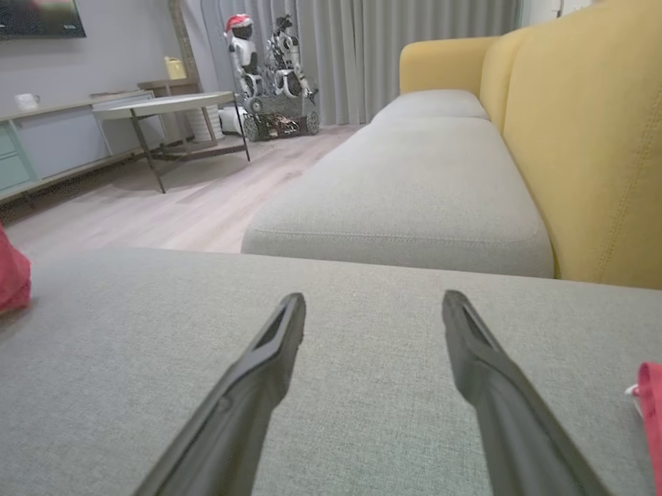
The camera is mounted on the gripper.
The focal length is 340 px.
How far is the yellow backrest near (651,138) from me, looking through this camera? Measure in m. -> 0.345 m
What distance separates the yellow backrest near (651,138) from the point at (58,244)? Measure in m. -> 1.991 m
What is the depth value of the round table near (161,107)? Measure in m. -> 1.976 m
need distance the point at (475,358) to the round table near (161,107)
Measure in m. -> 2.259 m
